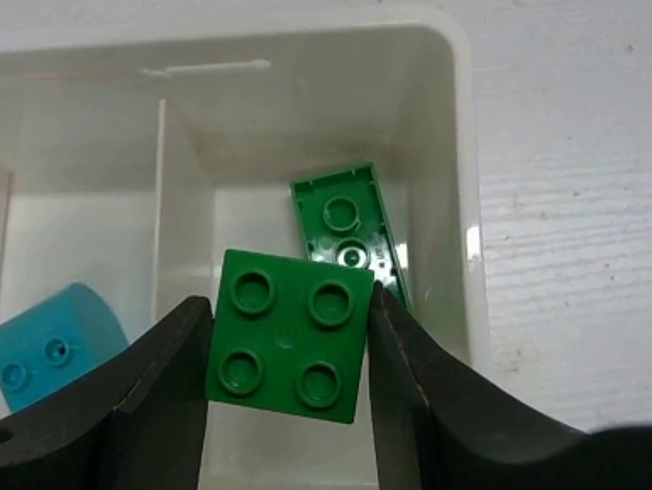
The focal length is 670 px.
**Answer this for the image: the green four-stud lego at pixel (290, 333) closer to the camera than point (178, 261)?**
yes

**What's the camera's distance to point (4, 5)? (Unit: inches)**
11.6 in

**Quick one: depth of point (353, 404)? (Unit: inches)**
5.3 in

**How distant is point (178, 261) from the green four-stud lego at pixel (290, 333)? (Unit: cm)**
8.9 cm

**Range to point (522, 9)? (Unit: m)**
0.271 m

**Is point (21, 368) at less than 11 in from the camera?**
yes

